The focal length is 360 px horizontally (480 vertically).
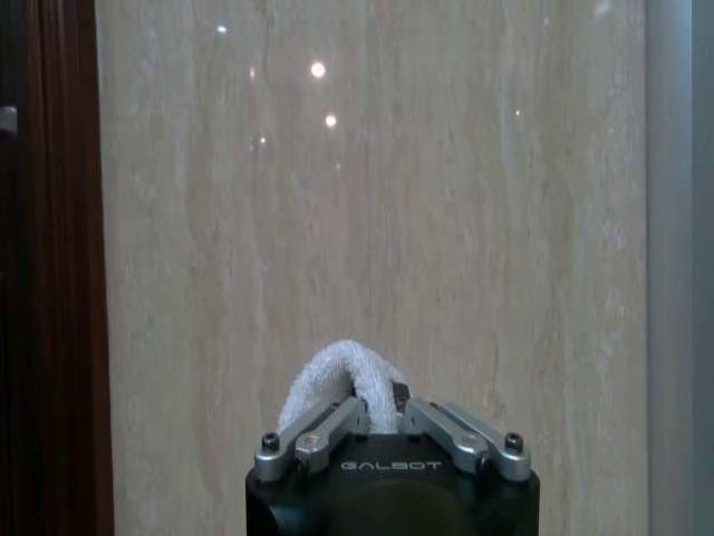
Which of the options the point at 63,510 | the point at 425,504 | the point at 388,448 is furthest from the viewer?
the point at 63,510

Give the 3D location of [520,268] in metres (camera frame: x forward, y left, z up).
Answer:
(0.334, -0.146, 0.004)

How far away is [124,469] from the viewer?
32.9 centimetres

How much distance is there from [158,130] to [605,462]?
0.473m

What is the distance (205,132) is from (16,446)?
0.267 metres

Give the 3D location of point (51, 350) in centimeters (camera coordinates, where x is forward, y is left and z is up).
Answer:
(31.3, 27.2, -4.9)

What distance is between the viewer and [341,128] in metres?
0.332

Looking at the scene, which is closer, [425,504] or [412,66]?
[425,504]

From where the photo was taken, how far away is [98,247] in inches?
12.52

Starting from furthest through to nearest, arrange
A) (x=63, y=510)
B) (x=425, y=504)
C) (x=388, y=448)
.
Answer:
(x=63, y=510) → (x=388, y=448) → (x=425, y=504)

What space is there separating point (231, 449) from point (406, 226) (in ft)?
0.728

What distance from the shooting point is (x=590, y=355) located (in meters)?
0.335

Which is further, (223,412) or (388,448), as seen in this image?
(223,412)

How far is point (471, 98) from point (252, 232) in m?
0.221

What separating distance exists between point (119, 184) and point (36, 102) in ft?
0.275

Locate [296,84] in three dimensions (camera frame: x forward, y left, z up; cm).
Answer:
(33.1, 6.1, 13.1)

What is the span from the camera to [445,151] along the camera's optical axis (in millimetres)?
333

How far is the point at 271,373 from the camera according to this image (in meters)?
0.330

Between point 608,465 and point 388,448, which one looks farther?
point 608,465

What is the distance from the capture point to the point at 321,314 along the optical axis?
0.331 m

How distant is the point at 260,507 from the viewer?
0.111 metres

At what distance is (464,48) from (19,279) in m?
0.430

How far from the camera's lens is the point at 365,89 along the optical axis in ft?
1.090
